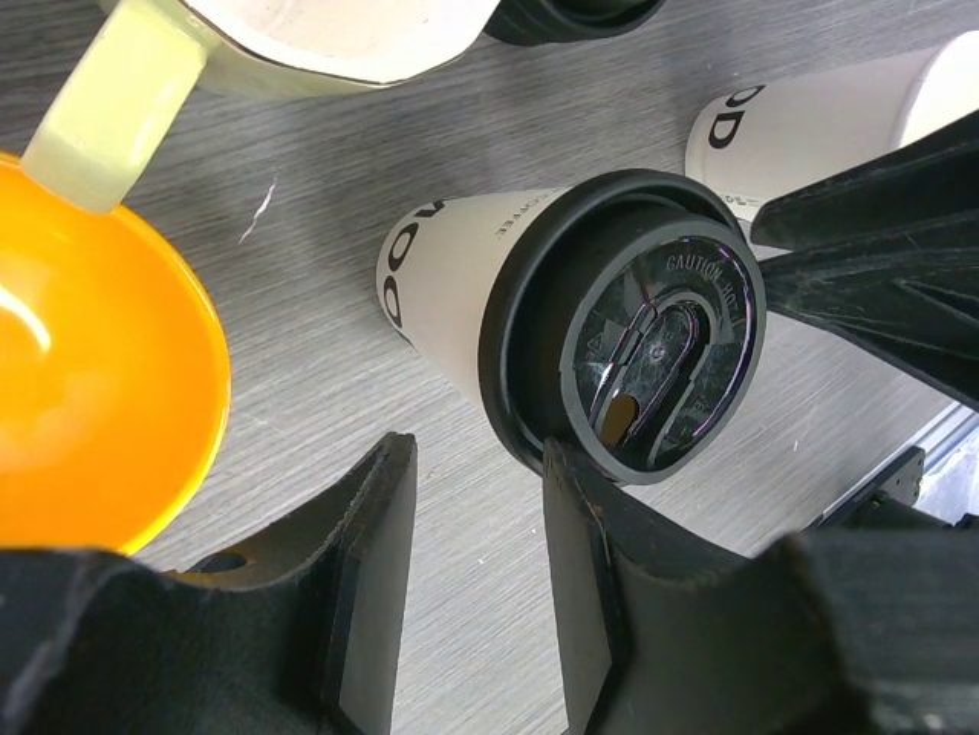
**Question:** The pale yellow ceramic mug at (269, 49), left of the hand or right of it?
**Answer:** Left

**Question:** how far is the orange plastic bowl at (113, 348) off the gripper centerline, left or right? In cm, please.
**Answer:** Left: 10.5 centimetres

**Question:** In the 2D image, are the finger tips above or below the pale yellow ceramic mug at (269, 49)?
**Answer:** Below

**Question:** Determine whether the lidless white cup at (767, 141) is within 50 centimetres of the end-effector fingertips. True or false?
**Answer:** True

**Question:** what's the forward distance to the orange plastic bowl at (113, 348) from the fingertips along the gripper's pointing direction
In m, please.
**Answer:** 0.034 metres

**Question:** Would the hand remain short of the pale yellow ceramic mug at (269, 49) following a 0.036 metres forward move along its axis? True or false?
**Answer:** False

